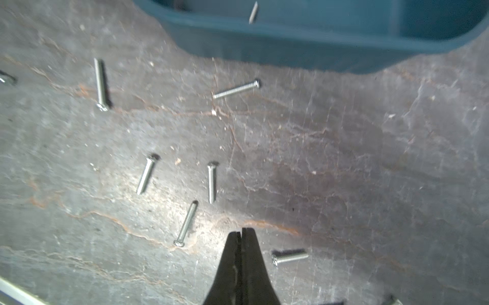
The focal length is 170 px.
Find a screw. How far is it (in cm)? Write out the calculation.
Pixel: (179, 242)
Edge pixels: (177, 246), (197, 202)
Span in the image = √((197 - 177)² + (246 - 202)²) = 48 px
Actual span ≈ 4.3 cm
Distance = focal length · actual span / span in the image = 170 · 4.3 / 48 = 15.2 cm
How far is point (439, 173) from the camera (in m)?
0.175
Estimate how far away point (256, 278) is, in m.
0.061
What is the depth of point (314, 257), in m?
0.167
